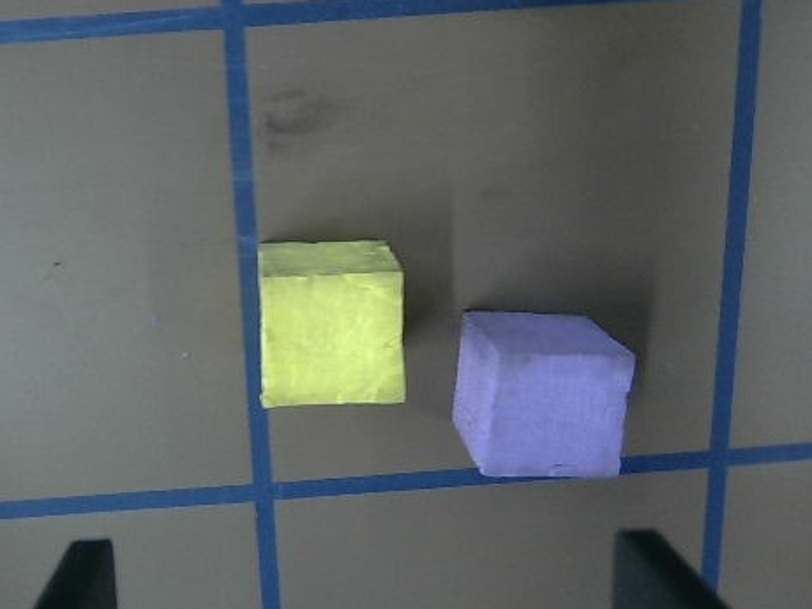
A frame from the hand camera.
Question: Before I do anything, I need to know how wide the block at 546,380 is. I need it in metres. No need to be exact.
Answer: 0.08

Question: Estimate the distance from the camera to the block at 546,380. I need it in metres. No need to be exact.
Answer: 0.35

